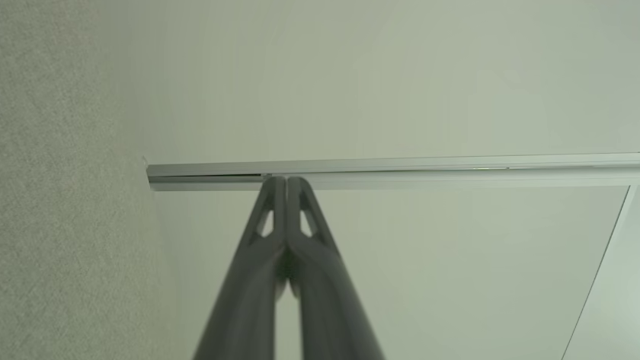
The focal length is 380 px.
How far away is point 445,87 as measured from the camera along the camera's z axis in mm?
703

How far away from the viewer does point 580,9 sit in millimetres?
644

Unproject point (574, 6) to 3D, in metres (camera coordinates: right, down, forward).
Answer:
(0.438, -0.299, 0.641)

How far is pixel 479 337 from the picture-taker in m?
1.021

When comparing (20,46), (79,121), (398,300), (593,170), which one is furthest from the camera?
(398,300)

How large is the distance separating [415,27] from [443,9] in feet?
0.175

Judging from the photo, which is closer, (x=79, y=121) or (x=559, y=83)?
(x=79, y=121)

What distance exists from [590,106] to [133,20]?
33.98 inches

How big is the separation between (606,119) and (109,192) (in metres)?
0.874

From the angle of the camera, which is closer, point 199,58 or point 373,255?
point 199,58

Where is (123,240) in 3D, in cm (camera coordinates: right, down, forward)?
(-18.4, 5.7, 34.2)

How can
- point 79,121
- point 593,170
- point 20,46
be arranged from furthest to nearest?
point 593,170 > point 79,121 > point 20,46

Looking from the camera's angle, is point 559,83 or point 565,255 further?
point 565,255

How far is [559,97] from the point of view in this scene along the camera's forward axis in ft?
2.373

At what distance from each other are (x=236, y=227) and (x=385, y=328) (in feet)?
1.575

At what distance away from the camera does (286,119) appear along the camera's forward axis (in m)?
0.720

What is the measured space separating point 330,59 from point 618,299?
92.2 cm

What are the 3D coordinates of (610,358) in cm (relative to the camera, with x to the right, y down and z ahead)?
(78.7, 48.5, 105.3)

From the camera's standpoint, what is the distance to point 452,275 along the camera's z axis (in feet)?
3.051

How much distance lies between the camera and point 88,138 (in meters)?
0.286

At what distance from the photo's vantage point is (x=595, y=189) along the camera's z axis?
2.753 ft

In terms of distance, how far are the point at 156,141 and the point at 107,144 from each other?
16.70 inches

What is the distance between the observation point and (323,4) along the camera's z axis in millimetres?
620
